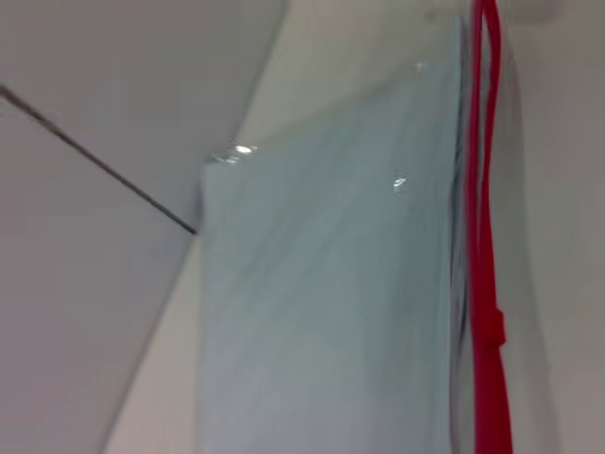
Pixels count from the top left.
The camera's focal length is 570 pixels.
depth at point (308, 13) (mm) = 488
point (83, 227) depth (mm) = 348
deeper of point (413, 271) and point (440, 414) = point (413, 271)
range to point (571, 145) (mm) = 296
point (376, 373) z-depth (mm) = 295
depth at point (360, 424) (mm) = 287
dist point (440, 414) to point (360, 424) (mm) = 41
